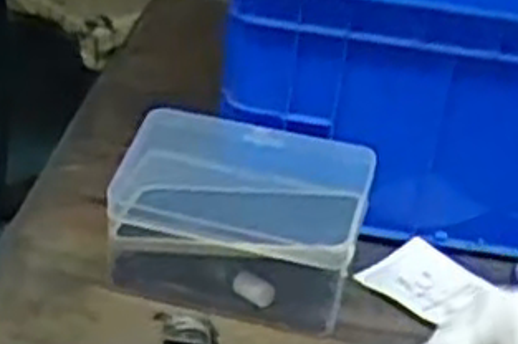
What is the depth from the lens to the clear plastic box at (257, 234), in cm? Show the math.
Edges: (106, 189), (357, 241)
Actual span parallel to the image plane ≈ 18.9 cm
Apparent span = √((357 - 106)² + (241 - 189)²) = 256 px
Focal length ≈ 1080 px
Depth = focal length · actual span / apparent span = 1080 · 18.9 / 256 = 79.7 cm
